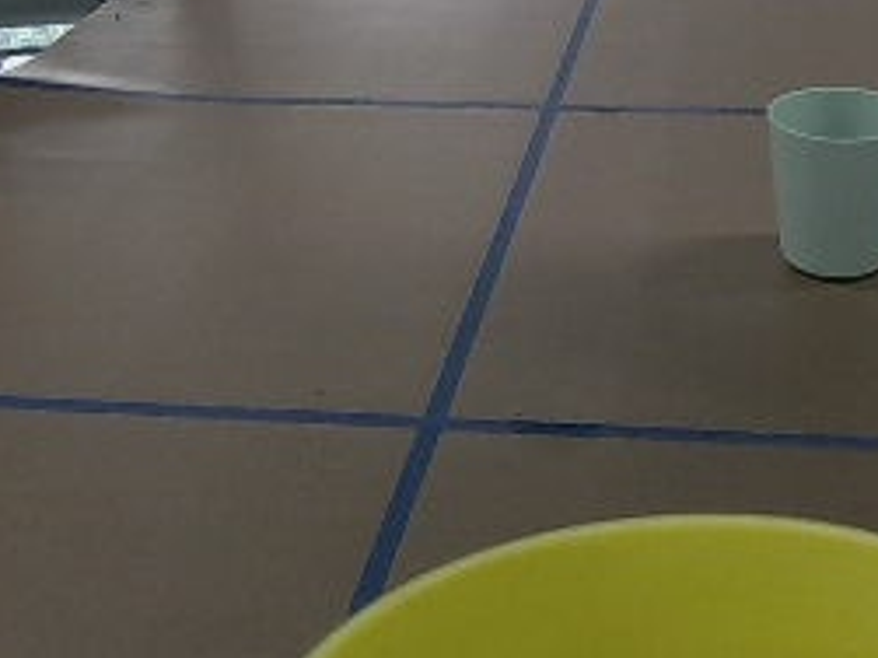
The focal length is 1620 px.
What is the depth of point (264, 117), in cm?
107.8
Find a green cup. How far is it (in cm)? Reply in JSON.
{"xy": [837, 134], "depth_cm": 87.7}
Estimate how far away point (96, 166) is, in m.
1.006
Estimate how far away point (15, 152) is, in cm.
102.6
